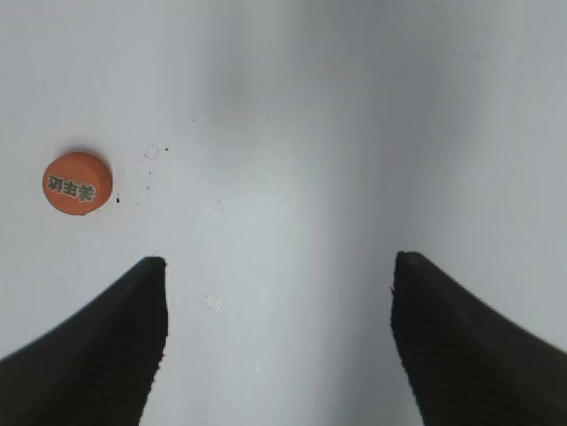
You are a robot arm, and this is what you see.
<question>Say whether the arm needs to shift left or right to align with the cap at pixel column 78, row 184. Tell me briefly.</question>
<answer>Left for the cap at pixel column 78, row 184.</answer>
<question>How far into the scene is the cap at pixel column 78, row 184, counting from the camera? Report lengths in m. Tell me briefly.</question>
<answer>Roughly 0.195m.</answer>
